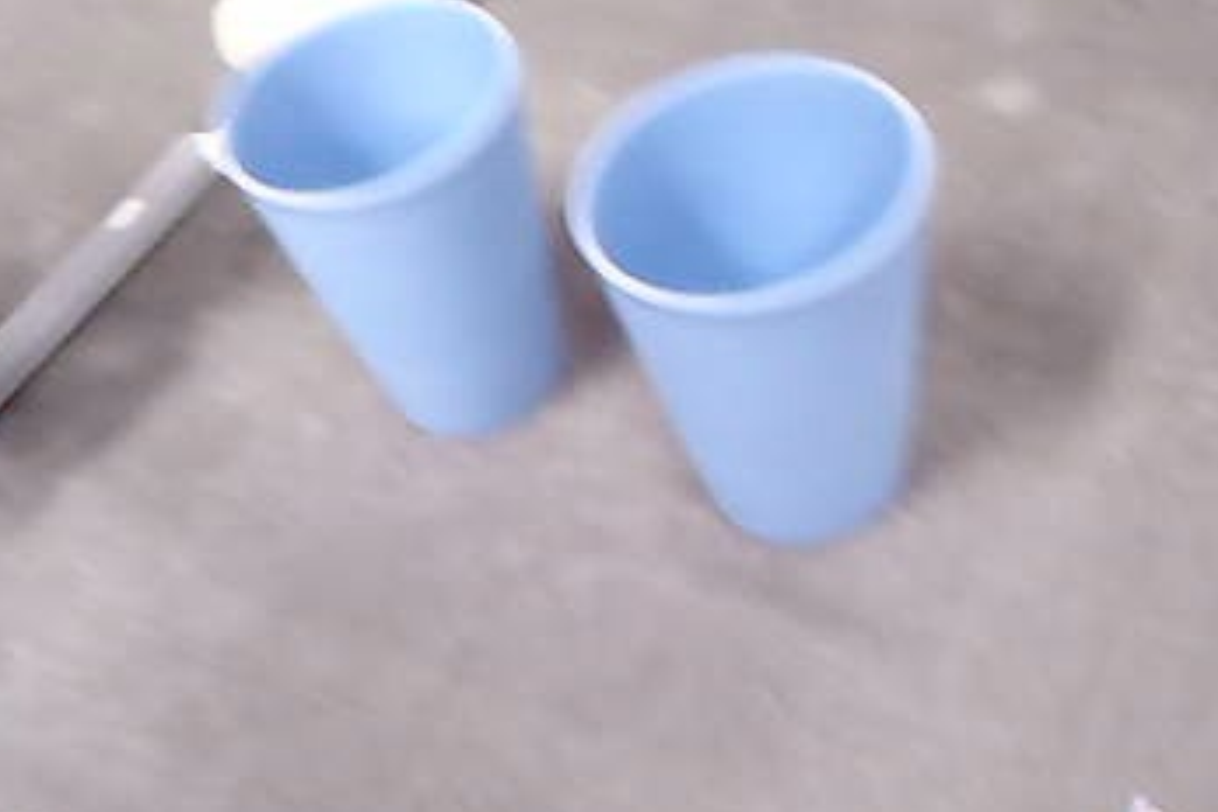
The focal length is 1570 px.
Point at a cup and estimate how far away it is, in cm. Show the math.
Location: (750, 211)
Edge pixels: (692, 70), (905, 476)
Apparent size = √((905 − 692)² + (476 − 70)²) = 458 px
True size ≈ 11.9 cm
Depth = focal length × true size ÷ apparent size = 1570 × 11.9 ÷ 458 = 40.8 cm
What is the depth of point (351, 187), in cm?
45.7
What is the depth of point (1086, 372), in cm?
44.2
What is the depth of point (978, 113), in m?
0.509
